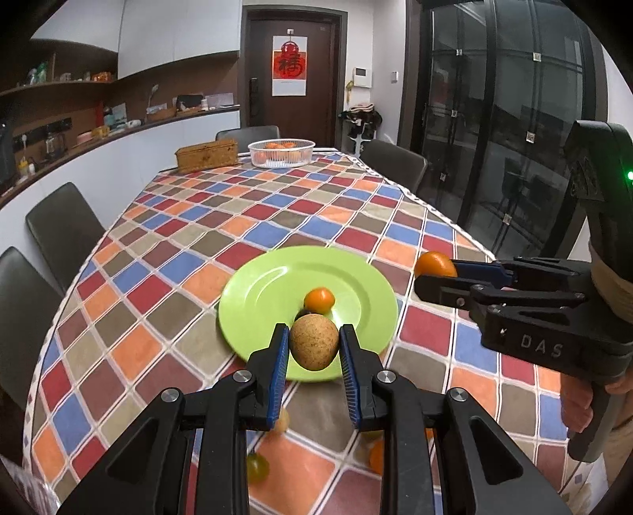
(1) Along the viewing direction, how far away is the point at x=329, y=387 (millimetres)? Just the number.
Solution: 225
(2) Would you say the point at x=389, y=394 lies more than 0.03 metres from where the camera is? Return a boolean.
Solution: True
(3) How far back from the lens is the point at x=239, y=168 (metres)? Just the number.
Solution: 0.838
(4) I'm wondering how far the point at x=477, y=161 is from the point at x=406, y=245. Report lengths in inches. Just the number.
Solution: 48.9
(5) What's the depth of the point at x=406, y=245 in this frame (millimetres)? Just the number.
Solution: 439
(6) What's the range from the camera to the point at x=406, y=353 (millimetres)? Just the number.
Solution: 256
